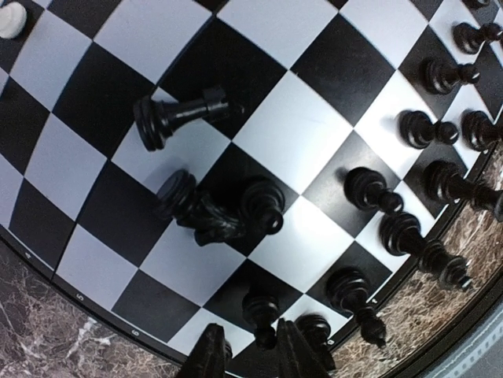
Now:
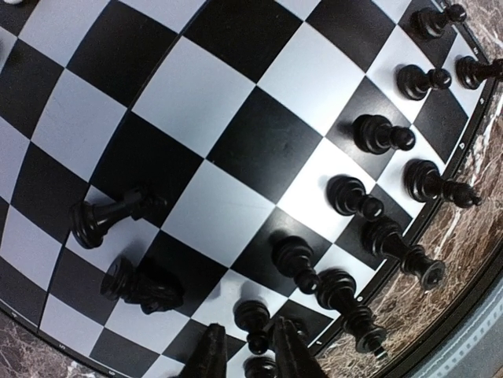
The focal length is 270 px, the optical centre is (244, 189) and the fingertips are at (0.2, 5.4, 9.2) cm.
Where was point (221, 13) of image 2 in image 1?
out of view
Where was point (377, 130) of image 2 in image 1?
[443, 69]
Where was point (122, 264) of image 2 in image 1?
[184, 176]
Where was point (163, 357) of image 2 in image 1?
[203, 311]
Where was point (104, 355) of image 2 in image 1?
[131, 307]
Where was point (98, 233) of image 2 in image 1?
[167, 131]
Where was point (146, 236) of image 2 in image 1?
[214, 149]
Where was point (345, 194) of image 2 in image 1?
[419, 124]
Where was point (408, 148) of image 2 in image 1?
[473, 82]
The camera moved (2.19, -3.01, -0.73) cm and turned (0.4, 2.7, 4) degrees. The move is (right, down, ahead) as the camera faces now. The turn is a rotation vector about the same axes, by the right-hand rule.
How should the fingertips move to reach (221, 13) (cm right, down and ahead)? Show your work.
Match in image 1: out of view, so can't triangulate
Estimated depth ≈ 8.1 cm
Right of the camera ≈ -0.8 cm
Down from the camera ≈ -6.2 cm
Offset = (right, down, depth) - fingertips = (-0.8, -6.2, 8.1) - (0.2, 5.4, 9.2) = (-1.0, -11.6, -1.1) cm
Would the fingertips close on that exact spot? no
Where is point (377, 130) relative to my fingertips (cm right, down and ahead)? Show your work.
Match in image 1: (443, 69)
Lens distortion: too large to triangulate
Estimated depth ≈ 9.0 cm
Right of the camera ≈ 4.9 cm
Down from the camera ≈ -2.2 cm
Offset = (right, down, depth) - fingertips = (4.9, -2.2, 9.0) - (0.2, 5.4, 9.2) = (4.7, -7.6, -0.2) cm
Would the fingertips close on that exact spot? no
